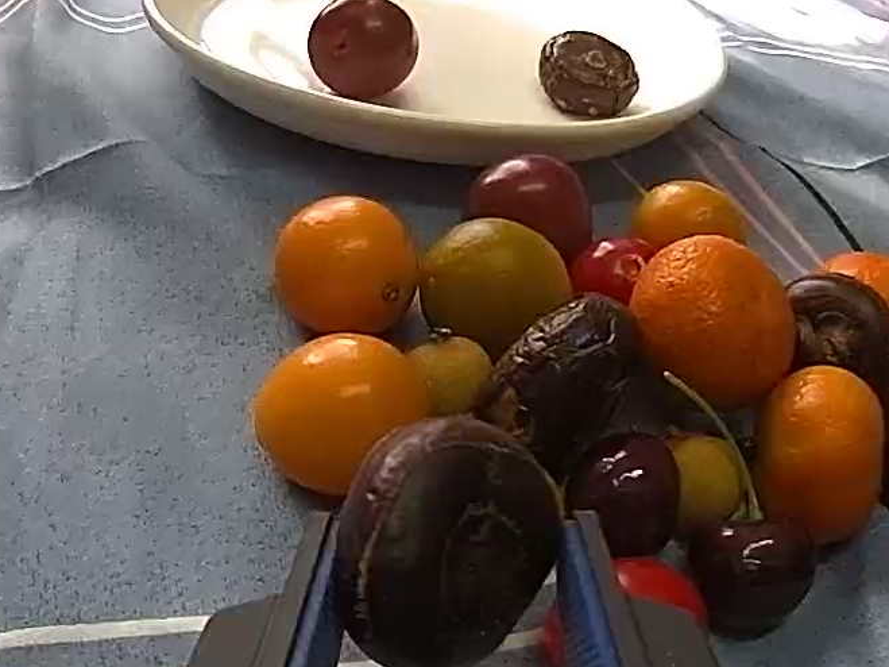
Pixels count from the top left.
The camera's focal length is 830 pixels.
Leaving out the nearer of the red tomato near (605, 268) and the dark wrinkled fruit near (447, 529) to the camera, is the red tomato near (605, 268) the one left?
Yes.
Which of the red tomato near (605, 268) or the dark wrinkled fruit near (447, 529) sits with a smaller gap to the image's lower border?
The dark wrinkled fruit.
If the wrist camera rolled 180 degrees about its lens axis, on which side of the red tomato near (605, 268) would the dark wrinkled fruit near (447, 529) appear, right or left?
Right.
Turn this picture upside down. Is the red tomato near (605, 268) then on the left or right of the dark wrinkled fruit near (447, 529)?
Left.
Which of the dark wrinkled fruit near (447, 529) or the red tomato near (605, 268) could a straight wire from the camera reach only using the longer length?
The red tomato.
